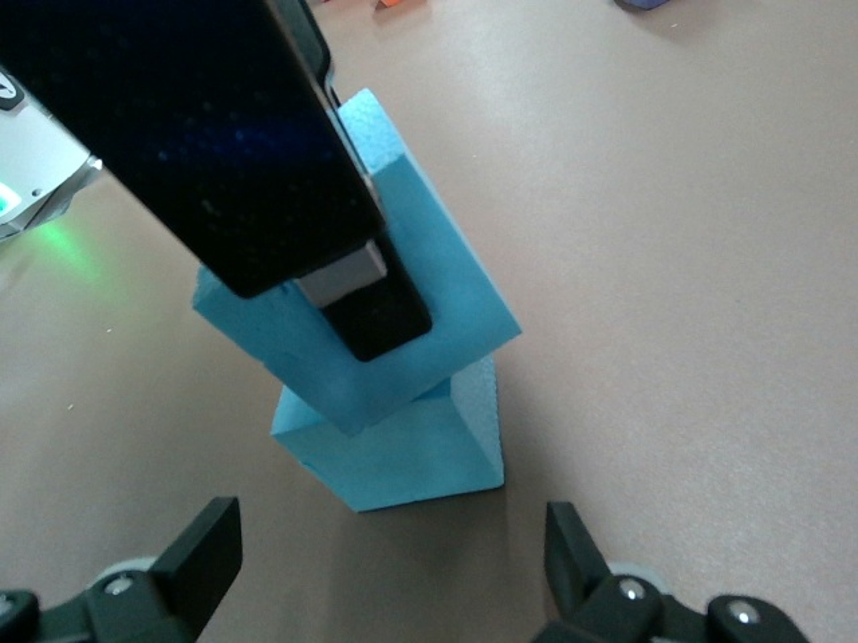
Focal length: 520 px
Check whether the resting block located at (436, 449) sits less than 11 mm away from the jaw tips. Nope
